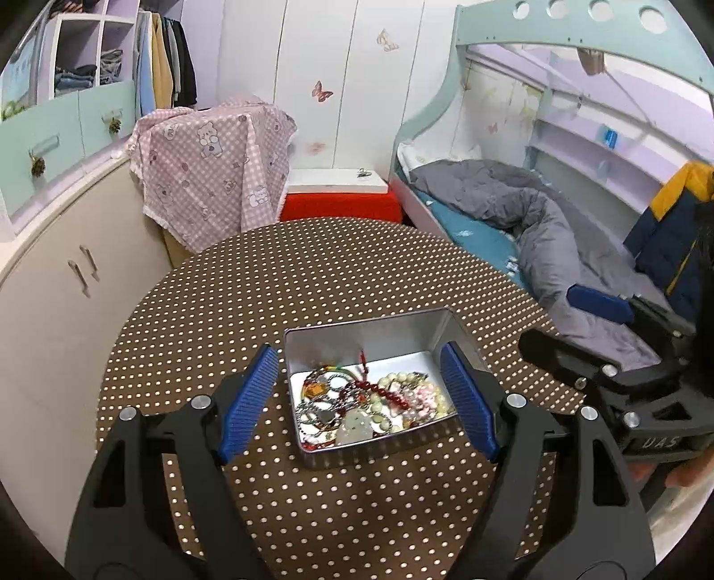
which farther pixel (208,298) vs pixel (247,181)	pixel (247,181)
depth of pixel (579,316)	0.579 m
further back: pixel (353,97) or pixel (549,375)	pixel (353,97)
camera-to-pixel (275,94) distance	1.261 m
3D dist pixel (247,181) to pixel (353,97)	0.953 m
3D distance between pixel (275,94) and pixel (579,316)	1.713 m
pixel (282,189) depth	1.314 m
range pixel (549,375) to pixel (282,189)	1.345 m
